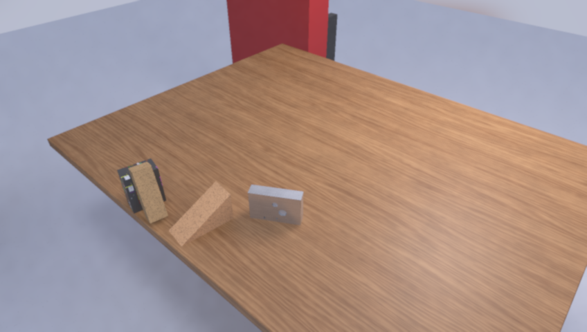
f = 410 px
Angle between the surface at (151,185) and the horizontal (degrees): 72
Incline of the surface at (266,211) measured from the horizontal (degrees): 90
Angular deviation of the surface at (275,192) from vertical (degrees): 89
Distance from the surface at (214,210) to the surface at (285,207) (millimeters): 169
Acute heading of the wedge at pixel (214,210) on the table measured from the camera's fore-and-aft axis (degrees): 50
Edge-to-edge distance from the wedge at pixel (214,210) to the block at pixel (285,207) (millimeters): 41
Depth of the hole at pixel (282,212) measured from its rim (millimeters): 7
